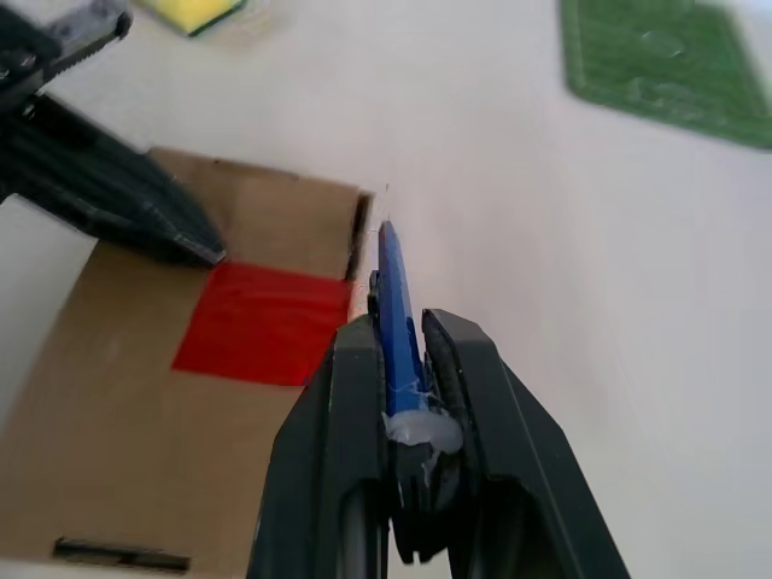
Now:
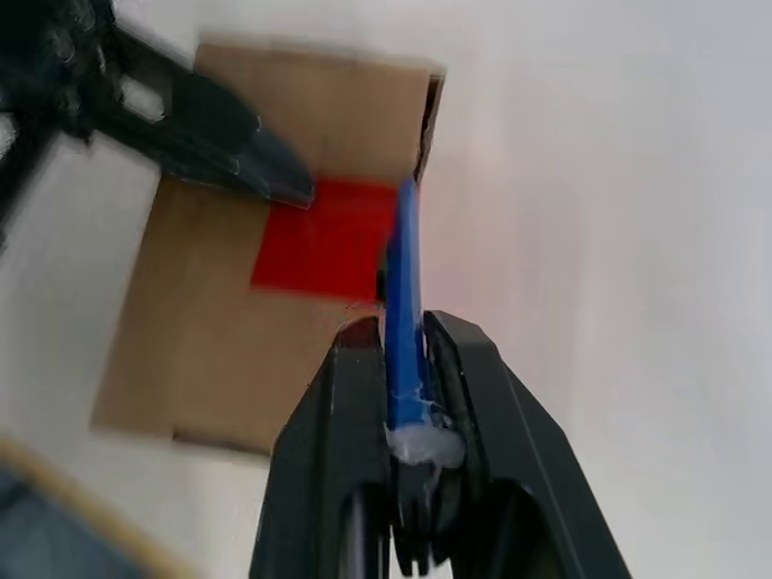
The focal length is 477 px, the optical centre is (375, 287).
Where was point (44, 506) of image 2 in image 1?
out of view
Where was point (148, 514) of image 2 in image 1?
out of view
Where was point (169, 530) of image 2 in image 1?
out of view
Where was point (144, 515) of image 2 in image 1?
out of view
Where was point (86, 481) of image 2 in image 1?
out of view
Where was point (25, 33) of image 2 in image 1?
out of view
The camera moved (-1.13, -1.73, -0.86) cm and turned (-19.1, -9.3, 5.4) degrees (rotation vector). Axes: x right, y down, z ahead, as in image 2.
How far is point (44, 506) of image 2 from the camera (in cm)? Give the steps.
In image 1: out of view, so can't triangulate
Depth ≈ 20.3 cm
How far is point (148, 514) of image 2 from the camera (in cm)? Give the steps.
In image 1: out of view, so can't triangulate
Depth ≈ 20.7 cm
